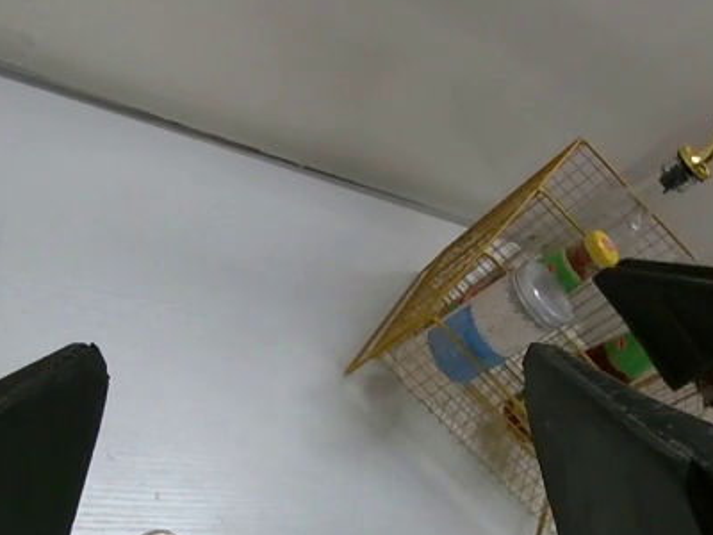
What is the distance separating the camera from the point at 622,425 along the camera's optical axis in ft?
0.326

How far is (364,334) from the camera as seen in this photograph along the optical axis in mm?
685

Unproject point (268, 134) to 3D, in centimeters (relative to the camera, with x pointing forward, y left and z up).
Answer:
(75.1, 9.5, 14.3)

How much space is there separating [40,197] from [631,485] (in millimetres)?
530

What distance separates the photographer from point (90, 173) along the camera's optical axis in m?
0.581

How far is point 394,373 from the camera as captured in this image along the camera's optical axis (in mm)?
680

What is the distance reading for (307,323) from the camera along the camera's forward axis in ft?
2.111

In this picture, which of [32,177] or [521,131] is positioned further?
[521,131]

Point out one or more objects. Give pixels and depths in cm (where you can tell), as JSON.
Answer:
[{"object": "gold wire basket", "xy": [478, 271]}, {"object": "white blue-banded bottle", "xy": [464, 346], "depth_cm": 57.2}, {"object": "green-red-labelled yellow-capped bottle", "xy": [589, 257]}]

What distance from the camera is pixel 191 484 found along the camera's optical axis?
48.2 centimetres

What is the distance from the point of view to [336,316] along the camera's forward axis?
673 millimetres

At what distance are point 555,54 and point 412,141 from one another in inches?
7.14

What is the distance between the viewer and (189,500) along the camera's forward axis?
474mm

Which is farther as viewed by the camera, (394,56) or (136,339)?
(394,56)

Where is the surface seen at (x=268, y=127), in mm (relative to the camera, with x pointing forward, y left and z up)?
(742, 94, 148)

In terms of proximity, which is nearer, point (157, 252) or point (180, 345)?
point (180, 345)

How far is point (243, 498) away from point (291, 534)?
4.6 cm

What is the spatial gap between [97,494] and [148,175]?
29.4cm
